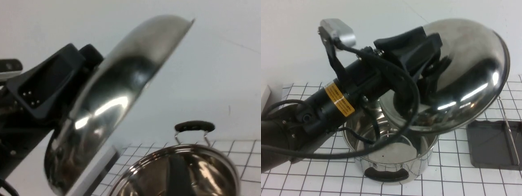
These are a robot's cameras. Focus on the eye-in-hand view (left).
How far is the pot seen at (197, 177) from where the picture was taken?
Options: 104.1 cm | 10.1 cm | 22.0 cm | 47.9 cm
47.9 cm

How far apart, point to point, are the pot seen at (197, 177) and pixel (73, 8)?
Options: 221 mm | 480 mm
480 mm

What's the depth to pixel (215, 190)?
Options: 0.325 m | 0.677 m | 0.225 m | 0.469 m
0.469 m

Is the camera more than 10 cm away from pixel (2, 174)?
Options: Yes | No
Yes

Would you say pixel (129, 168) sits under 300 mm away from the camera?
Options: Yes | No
No

